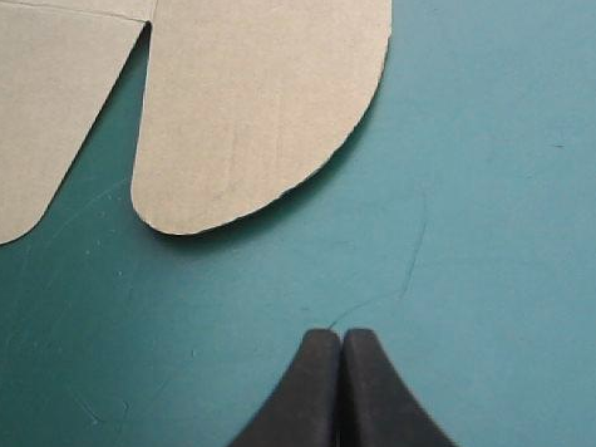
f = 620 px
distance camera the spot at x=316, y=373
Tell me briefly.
9.8 centimeters, roughly.

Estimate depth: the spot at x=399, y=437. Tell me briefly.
8.1 centimeters from the camera.

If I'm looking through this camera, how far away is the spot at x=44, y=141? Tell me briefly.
23.4 centimeters, roughly.

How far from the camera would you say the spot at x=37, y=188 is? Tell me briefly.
The depth is 22.8 centimeters.

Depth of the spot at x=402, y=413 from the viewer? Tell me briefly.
Roughly 8.7 centimeters.

